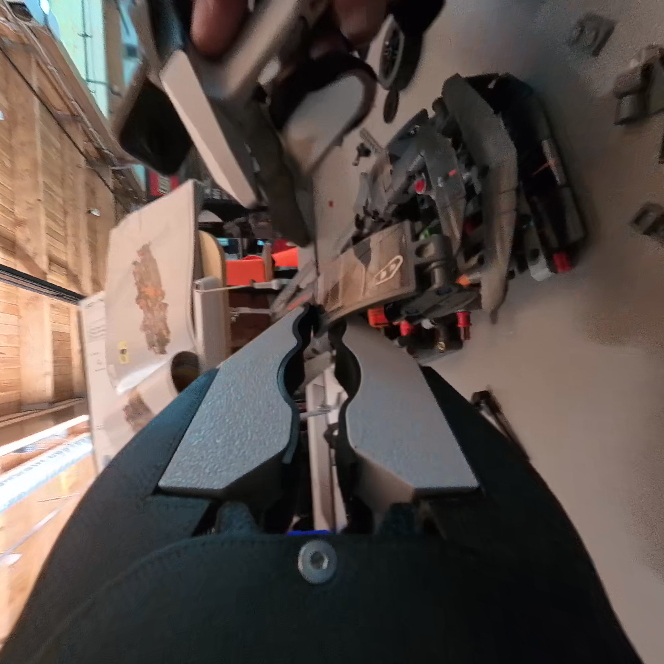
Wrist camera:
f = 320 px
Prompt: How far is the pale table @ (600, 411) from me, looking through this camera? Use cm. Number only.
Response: 13.1

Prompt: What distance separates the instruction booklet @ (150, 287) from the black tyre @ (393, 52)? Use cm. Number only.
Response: 35.0

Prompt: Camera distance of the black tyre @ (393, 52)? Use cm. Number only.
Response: 24.2

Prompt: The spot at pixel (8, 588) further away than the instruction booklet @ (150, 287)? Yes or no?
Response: yes

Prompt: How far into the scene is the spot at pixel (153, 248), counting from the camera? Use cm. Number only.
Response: 40.5

